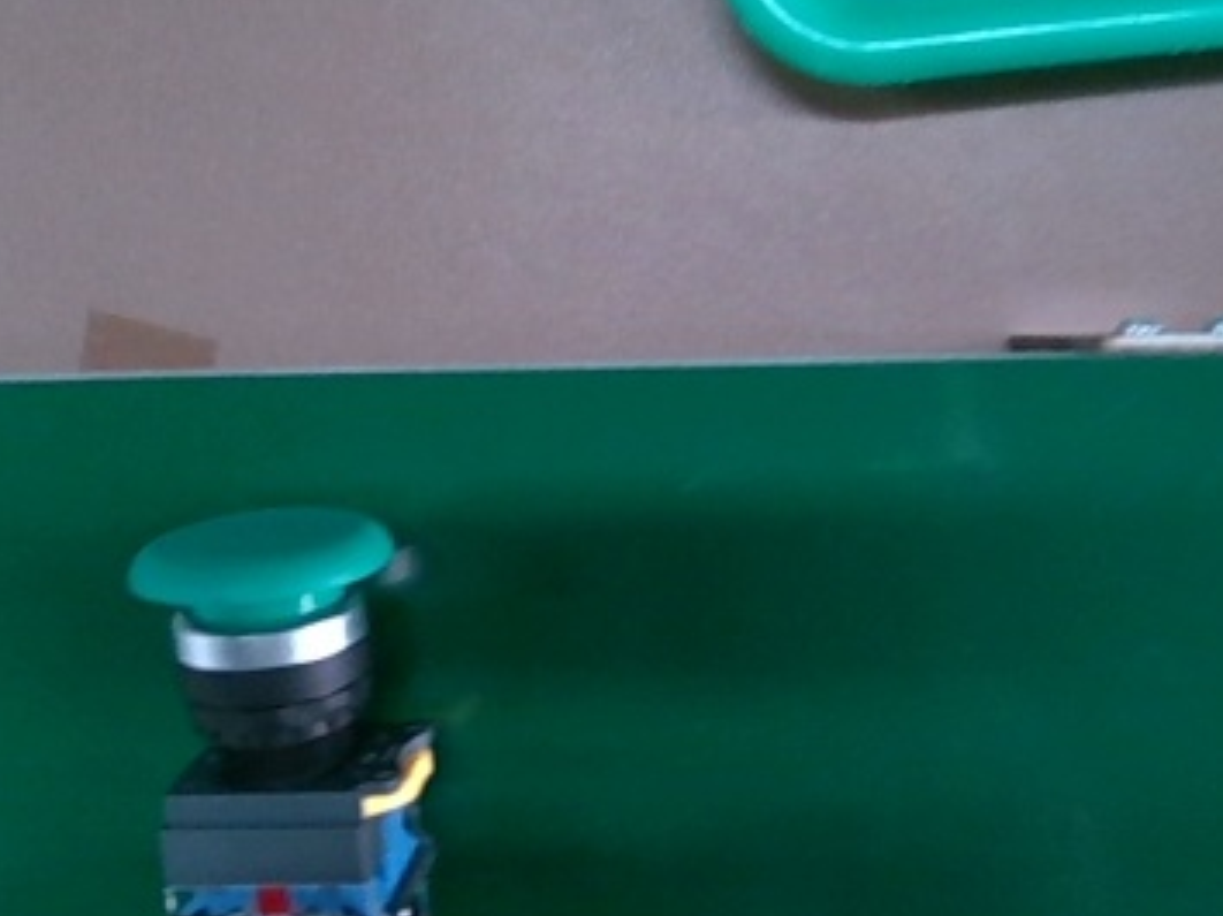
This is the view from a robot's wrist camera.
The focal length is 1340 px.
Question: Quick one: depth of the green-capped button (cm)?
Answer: 20.1 centimeters.

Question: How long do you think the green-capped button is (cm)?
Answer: 3.8 centimeters.

